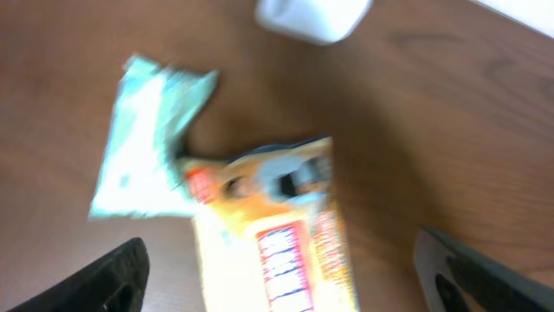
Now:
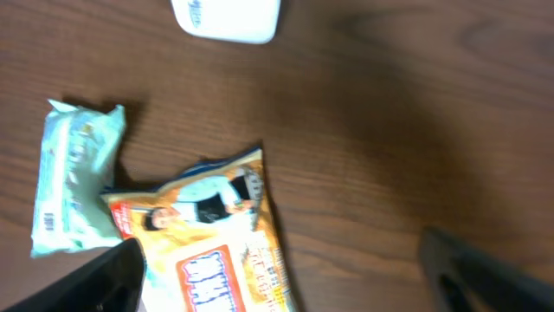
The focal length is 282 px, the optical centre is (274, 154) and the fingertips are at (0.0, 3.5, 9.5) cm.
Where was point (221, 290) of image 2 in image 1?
[294, 264]
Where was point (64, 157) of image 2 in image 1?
[154, 114]
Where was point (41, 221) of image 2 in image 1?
[110, 179]
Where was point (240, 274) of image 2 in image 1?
[312, 250]
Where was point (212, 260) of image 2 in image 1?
[289, 233]
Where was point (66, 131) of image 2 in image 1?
[159, 88]
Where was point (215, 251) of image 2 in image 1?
[291, 225]
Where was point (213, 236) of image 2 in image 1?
[290, 210]
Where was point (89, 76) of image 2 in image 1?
[166, 43]
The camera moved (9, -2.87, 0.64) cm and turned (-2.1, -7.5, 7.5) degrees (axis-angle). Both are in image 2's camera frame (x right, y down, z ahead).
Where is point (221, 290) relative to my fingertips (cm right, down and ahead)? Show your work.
Match in image 1: (294, 264)
Lens distortion: small
Without the rotation = (294, 264) rotated by (2.1, 7.5, -7.5) degrees = (345, 248)
Parallax in x = 345 − 221 = 124 px
Pixels from centre = 345 − 274 = 71 px
Depth = (focal length × move right − pixels from centre × move ahead) ÷ parallax = (282 × 9 − 71 × 0.64) ÷ 124 = (2538 − 45.44) ÷ 124 = 2492.56 ÷ 124 = 20.1 cm
Right of the camera = (x − centre x) × depth ÷ focal length = (221 − 274) × 20.1 ÷ 282 = -3.8 cm
Down from the camera = (y − centre y) × depth ÷ focal length = (290 − 154) × 20.1 ÷ 282 = 9.7 cm
Offset = (right, down, depth) − fingertips = (-3.8, 9.7, 20.1) − (0.0, 3.5, 9.5) = (-3.8, 6.2, 10.6) cm
Is that point where the fingertips would close? no
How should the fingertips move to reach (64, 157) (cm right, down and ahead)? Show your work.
Match in image 1: (154, 114)
Lens distortion: small
Without the rotation = (154, 114) rotated by (2.1, 7.5, -7.5) degrees = (190, 119)
Parallax in x = 190 − 64 = 126 px
Pixels from centre = 190 − 274 = -84 px
Depth = (focal length × move right − pixels from centre × move ahead) ÷ parallax = (282 × 9 − (-84) × 0.64) ÷ 126 = (2538 − (-53.76)) ÷ 126 = 2591.76 ÷ 126 = 20.6 cm
Right of the camera ≈ -15.5 cm
Down from the camera ≈ 0.2 cm
Offset = (right, down, depth) − fingertips = (-15.5, 0.2, 20.6) − (0.0, 3.5, 9.5) = (-15.5, -3.3, 11.1) cm
Is that point where the fingertips would close? no
